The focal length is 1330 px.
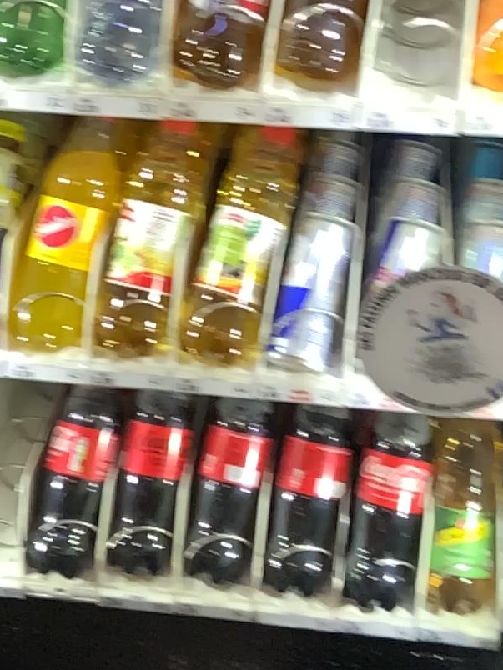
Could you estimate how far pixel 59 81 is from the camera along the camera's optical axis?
3.60 feet

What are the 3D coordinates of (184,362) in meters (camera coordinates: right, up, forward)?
(-0.06, -0.02, 1.23)

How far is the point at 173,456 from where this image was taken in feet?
4.41

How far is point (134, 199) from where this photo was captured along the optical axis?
1.23m

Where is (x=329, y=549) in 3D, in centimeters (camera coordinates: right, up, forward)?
(8, -22, 141)

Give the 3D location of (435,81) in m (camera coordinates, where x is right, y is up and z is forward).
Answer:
(0.16, 0.22, 1.12)

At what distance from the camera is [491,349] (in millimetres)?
968

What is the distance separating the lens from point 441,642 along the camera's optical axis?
4.28 feet

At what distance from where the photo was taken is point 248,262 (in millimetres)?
1205

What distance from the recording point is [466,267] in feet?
3.61

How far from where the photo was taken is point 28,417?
1.47 metres

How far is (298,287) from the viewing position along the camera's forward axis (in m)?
1.21
